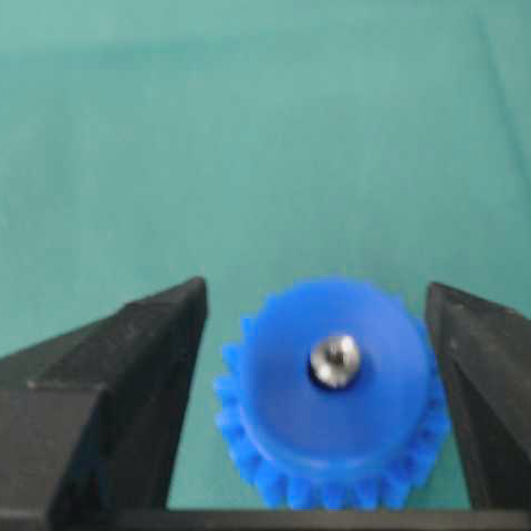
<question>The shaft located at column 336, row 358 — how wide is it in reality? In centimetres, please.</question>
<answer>1.2</answer>
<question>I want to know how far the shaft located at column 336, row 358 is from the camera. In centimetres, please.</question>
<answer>18.0</answer>
